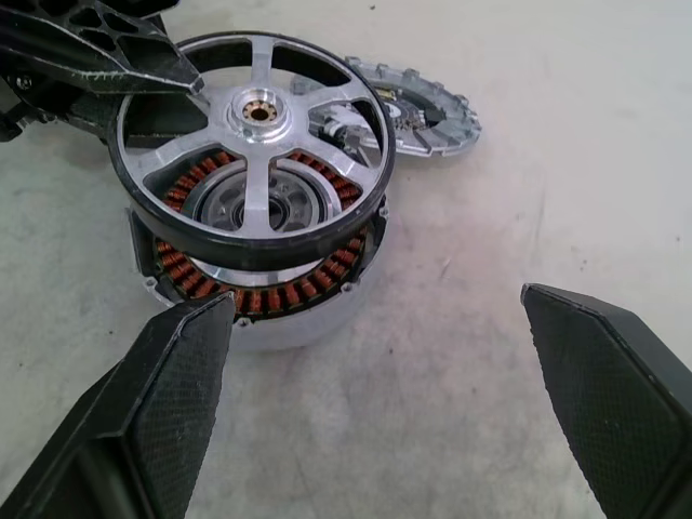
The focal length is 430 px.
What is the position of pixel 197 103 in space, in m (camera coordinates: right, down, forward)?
(-0.037, -0.040, 0.110)

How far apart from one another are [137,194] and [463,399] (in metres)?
0.104

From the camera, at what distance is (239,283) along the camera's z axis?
0.357 ft

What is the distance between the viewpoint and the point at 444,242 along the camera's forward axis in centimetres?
15.2

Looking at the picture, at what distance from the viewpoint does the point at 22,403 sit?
4.49 inches

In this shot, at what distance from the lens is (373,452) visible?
0.118m

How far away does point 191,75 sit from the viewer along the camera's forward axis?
104mm

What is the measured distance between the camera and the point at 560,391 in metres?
0.083

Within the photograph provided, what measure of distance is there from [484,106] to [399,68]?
0.043 m

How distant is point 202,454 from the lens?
0.078 m

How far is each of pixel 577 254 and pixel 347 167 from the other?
0.320 feet

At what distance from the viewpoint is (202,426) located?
0.259ft

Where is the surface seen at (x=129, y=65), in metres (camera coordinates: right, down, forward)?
(-0.049, -0.045, 0.100)

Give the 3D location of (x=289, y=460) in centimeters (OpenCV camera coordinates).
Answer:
(-1.4, 5.5, 11.5)

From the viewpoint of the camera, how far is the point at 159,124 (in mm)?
111

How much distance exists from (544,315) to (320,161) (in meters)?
0.065

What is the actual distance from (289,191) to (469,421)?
0.271ft

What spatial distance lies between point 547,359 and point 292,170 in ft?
0.246
